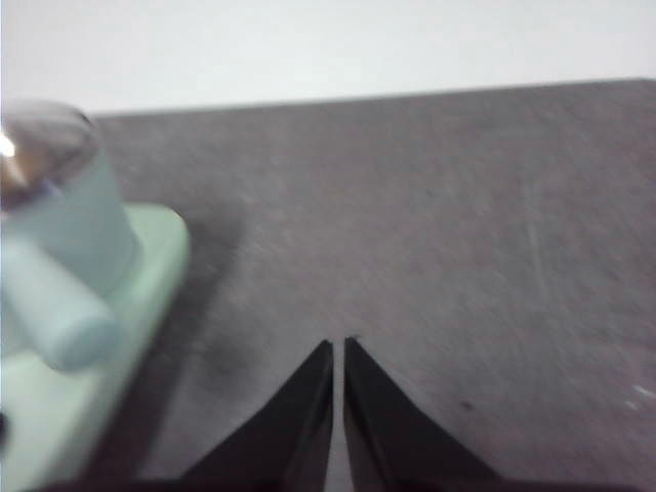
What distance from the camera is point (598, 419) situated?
0.863 feet

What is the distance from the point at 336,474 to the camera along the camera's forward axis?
0.806 ft

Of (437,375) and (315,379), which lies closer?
(315,379)

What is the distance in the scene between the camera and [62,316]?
181mm

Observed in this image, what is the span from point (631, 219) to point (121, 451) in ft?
1.42

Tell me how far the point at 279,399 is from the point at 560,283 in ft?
1.05

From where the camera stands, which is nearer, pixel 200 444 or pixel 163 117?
pixel 200 444

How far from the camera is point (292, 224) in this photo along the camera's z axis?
0.44 metres

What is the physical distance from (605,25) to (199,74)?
1.906 ft

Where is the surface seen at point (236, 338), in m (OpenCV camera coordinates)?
(-0.071, 0.067, 0.327)

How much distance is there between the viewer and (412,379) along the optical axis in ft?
0.95

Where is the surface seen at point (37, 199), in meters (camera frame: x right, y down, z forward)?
(-0.148, -0.022, 0.230)

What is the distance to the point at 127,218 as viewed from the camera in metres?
0.31

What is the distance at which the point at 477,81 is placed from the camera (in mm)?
690

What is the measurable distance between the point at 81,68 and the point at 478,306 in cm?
67.1

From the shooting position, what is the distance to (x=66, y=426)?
21.3 cm

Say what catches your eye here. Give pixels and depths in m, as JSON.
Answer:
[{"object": "table", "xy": [461, 227], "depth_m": 0.418}]

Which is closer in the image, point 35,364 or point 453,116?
point 35,364
